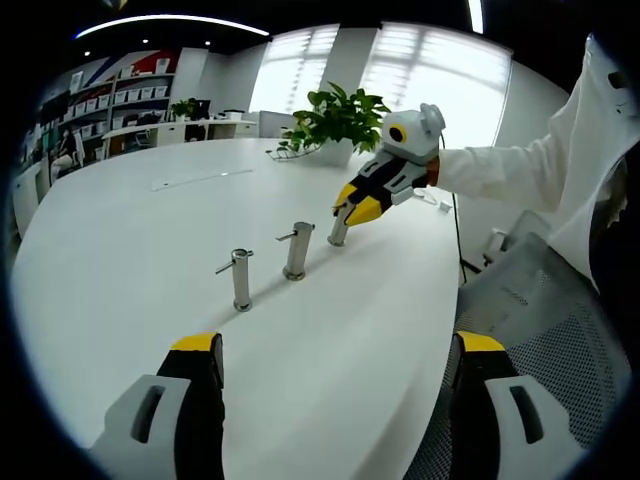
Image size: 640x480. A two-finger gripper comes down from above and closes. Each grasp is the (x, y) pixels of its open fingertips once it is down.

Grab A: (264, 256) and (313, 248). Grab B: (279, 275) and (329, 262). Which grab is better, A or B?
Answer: A

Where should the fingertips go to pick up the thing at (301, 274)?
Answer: [[270, 250], [313, 246]]

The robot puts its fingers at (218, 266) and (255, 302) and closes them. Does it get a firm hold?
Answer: Yes

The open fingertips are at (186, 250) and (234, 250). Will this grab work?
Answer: No

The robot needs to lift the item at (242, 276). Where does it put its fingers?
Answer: [[207, 281], [264, 277]]

